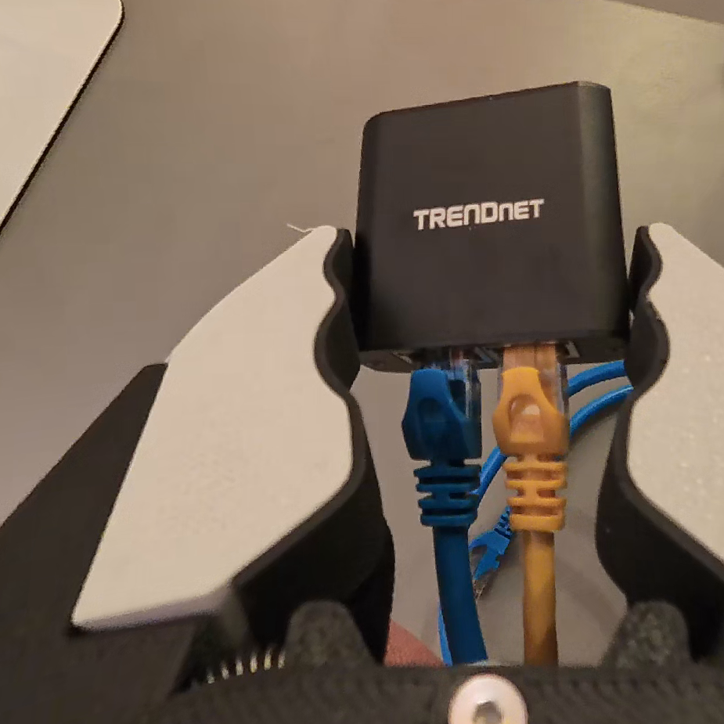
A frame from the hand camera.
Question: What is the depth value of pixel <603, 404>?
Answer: About 27.0 cm.

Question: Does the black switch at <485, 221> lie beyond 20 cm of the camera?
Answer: Nope.

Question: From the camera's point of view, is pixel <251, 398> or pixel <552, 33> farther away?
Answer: Pixel <552, 33>.

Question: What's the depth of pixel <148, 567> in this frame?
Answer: About 7.3 cm.

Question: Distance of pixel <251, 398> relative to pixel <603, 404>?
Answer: About 21.8 cm.

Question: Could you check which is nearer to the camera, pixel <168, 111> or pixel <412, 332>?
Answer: Pixel <412, 332>.

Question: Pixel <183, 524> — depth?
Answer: About 7.6 cm.

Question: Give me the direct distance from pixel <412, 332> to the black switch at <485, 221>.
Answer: About 2.4 cm.

